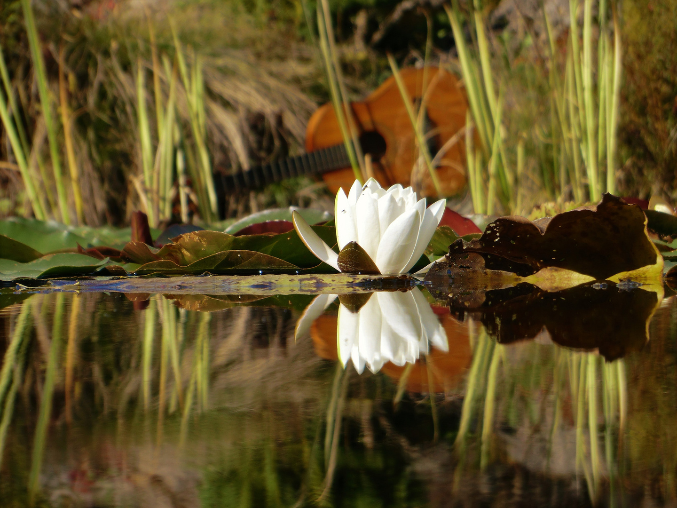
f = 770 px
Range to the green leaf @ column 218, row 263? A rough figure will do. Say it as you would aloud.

sixty-five centimetres

